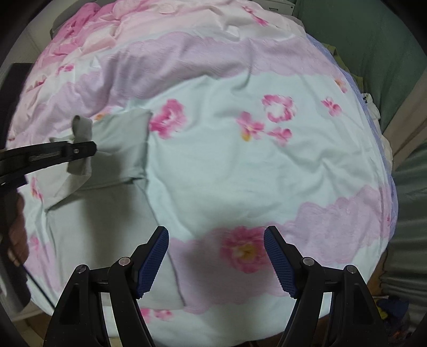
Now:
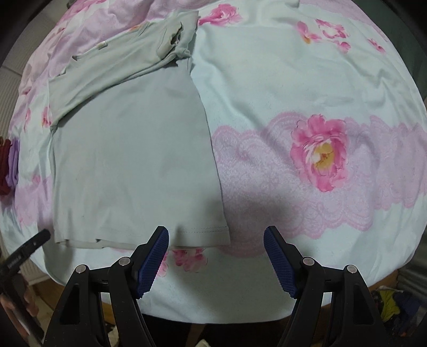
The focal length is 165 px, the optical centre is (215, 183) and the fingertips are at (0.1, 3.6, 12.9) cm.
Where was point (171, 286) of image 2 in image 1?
[154, 328]
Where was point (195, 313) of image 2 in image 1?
[173, 342]
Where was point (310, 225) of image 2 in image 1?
[236, 296]
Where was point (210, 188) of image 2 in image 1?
[169, 275]
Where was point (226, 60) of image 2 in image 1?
[172, 179]
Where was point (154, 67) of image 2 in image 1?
[118, 182]
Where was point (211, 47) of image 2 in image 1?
[160, 162]
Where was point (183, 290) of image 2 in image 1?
[162, 331]
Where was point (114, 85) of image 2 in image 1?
[89, 189]
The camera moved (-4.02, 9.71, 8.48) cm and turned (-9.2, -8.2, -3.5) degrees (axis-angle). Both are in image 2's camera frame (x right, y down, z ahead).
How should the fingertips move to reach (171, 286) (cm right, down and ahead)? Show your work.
Same point in image 1: (154, 328)
Lens distortion: too large to triangulate
Depth ~ 14.9 cm
Right of the camera ~ -4.8 cm
Down from the camera ~ 11.1 cm
Offset = (right, down, depth) - fingertips = (-4.8, 11.1, 14.9) - (0.1, 3.6, 12.9) = (-4.9, 7.5, 2.0) cm
Is that point where the fingertips would close? no
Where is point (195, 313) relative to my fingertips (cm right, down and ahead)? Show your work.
Same point in image 1: (173, 342)
Lens distortion: too large to triangulate
Depth ~ 14.3 cm
Right of the camera ~ -2.3 cm
Down from the camera ~ 14.8 cm
Offset = (right, down, depth) - fingertips = (-2.3, 14.8, 14.3) - (0.1, 3.6, 12.9) = (-2.4, 11.2, 1.4) cm
Is that point where the fingertips would close? no
